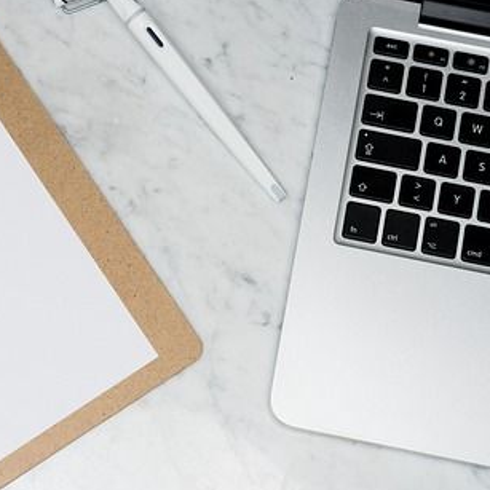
(1) Figure out the length of the black keyboard key at x=388, y=149.
Solution: 30 millimetres
(2) What is the distance between the camera and the white pen at x=174, y=69?
Solution: 853 millimetres
(3) In three-dimensional space, how far apart are the black keyboard key at x=388, y=149 and the white pen at x=174, y=69?
Solution: 111 millimetres
(4) Find the distance between the black keyboard key at x=388, y=149 and the camera.
Solution: 830 millimetres
